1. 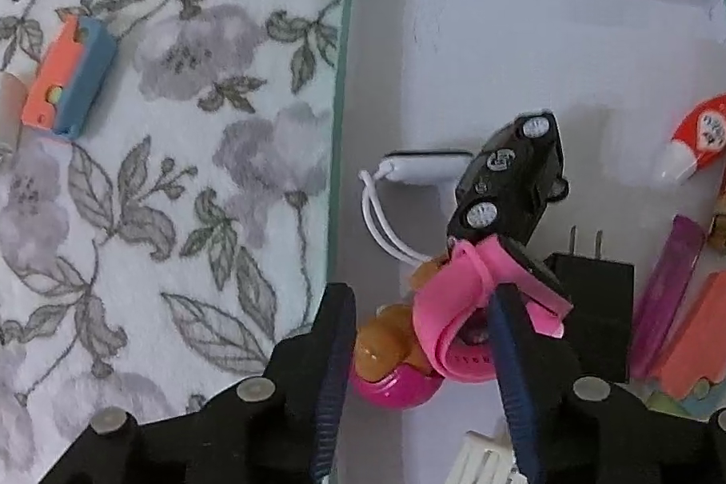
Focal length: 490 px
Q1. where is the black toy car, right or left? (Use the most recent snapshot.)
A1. Right

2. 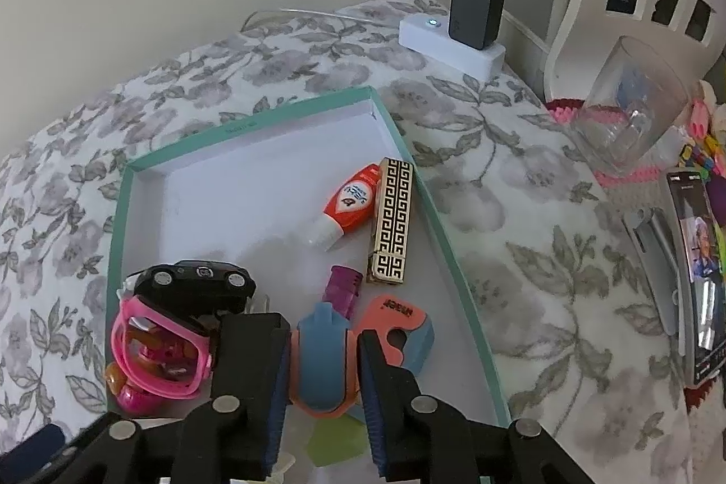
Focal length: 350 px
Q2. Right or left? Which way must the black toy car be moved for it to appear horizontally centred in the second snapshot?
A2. Right

